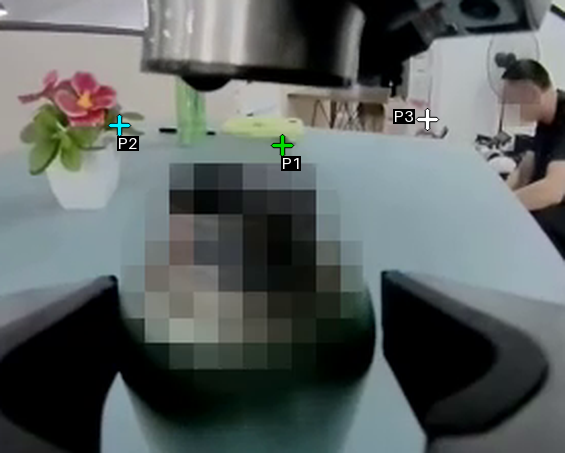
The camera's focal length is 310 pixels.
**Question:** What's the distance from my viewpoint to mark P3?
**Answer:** 3.480m

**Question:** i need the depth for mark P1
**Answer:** 0.573m

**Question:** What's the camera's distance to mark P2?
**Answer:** 0.273m

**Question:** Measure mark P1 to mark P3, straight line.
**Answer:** 3.588m

